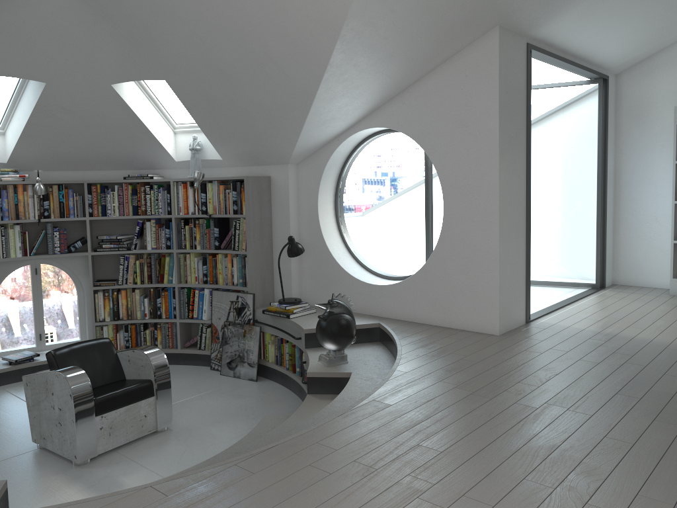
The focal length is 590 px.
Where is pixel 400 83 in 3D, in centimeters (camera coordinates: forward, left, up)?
(499, -53, 130)

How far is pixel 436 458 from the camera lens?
2.64 metres

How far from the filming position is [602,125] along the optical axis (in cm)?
662

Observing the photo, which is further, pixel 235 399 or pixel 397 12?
pixel 235 399

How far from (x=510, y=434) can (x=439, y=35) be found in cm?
290

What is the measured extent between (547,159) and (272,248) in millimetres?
23921

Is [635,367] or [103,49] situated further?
[103,49]

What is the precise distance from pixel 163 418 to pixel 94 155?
3123 millimetres

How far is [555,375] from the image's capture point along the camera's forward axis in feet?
12.2

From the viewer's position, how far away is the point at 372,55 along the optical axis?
4.35m

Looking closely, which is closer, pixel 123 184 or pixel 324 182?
pixel 324 182

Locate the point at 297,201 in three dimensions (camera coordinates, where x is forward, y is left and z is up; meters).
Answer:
(6.12, 0.43, 0.37)

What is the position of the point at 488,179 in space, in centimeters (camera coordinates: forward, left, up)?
(470, -121, 46)

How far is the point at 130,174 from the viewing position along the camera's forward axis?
6.66 meters

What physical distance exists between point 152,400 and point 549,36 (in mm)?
4492

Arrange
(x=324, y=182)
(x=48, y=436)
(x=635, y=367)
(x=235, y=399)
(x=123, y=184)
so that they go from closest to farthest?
(x=635, y=367) → (x=48, y=436) → (x=235, y=399) → (x=324, y=182) → (x=123, y=184)

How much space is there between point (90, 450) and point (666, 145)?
21.1 feet

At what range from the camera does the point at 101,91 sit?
5.52 metres

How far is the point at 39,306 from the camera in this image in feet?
21.4

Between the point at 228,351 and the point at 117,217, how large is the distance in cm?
190

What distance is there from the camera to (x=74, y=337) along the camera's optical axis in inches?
1217

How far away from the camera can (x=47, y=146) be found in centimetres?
605

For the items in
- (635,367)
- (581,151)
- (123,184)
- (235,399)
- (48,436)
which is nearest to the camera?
(635,367)
